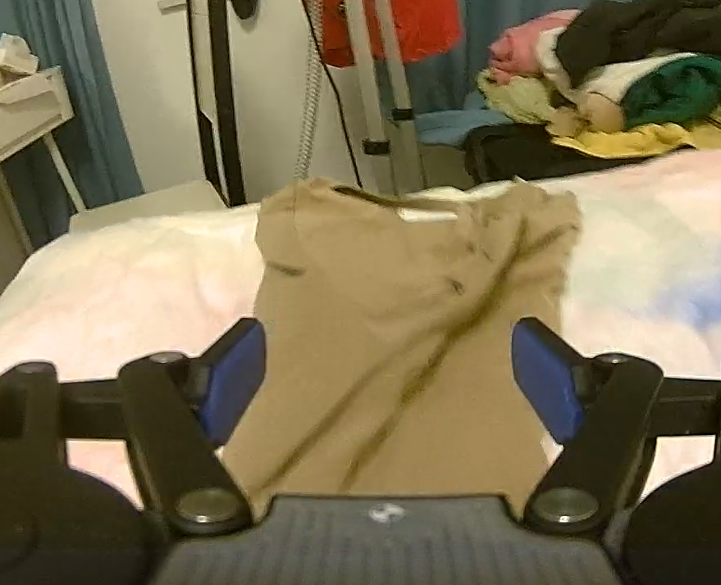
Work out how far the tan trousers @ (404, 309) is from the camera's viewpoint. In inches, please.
about 15.3 in
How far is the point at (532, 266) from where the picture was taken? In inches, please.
about 16.7 in
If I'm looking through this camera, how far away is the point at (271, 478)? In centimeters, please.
about 30.8 cm
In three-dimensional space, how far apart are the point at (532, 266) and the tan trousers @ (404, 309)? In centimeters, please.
about 10.5 cm
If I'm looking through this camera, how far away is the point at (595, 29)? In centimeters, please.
about 100.4 cm
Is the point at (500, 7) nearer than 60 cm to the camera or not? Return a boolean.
false
